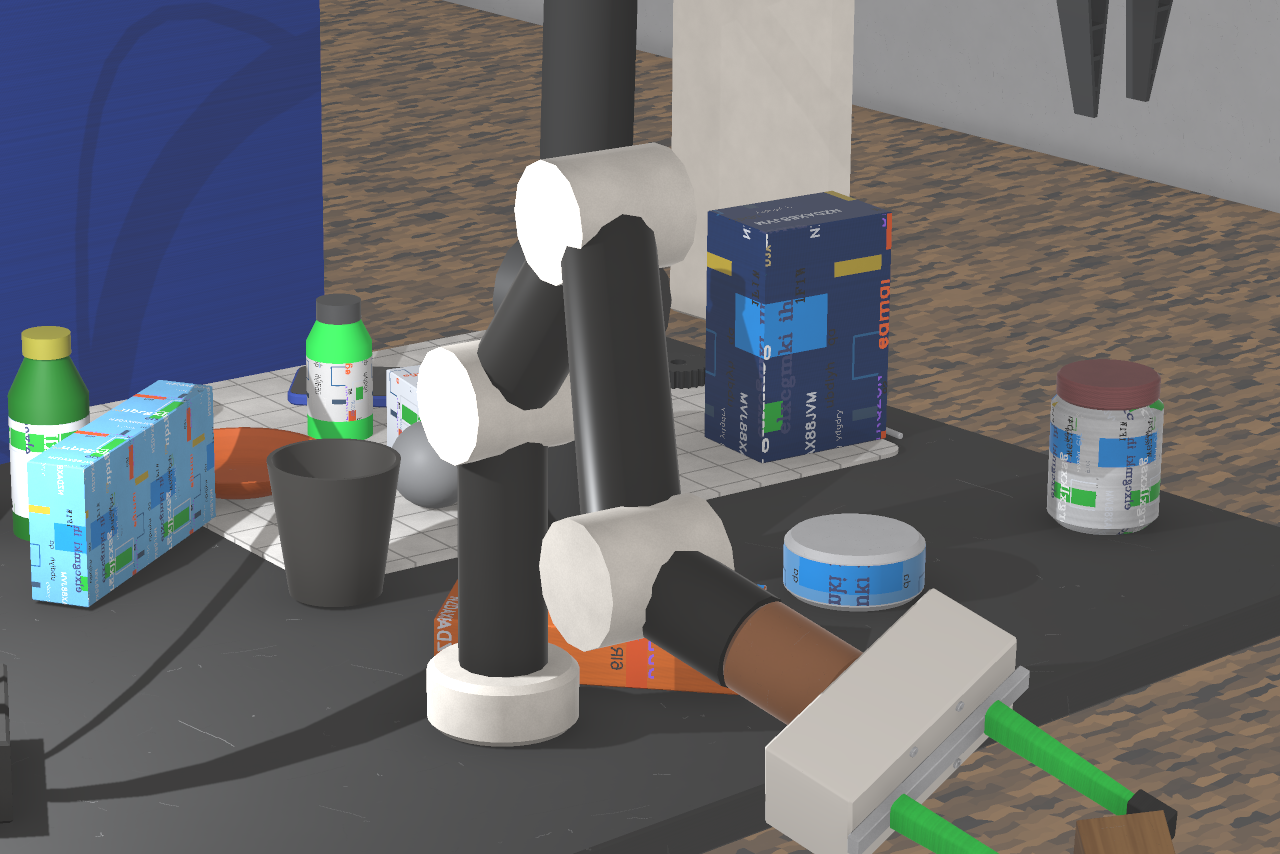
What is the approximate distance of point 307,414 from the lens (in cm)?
270.3

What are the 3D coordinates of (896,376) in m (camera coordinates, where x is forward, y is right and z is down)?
(5.147, 0.326, -0.064)

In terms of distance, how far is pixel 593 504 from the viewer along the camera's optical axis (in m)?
1.924

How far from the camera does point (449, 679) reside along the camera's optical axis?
86.49 inches

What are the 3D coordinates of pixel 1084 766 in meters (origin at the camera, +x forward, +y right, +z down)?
(1.820, 0.200, 0.153)

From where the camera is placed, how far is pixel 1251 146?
5.957m

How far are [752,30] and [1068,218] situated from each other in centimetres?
87.8

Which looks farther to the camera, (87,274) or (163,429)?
(87,274)

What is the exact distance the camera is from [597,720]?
223.4 centimetres

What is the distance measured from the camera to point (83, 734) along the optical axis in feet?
7.244

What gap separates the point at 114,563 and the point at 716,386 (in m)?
0.468

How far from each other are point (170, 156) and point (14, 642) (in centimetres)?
84.4

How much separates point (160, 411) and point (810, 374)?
44.9 cm

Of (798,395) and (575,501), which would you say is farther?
(798,395)

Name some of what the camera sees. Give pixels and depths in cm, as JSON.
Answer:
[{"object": "bottle", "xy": [339, 371], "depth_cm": 267.5}, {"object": "cup", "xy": [334, 517], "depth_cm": 236.7}]

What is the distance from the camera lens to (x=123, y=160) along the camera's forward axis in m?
3.086

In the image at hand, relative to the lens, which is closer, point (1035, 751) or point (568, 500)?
point (1035, 751)

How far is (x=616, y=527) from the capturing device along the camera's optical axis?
1890mm
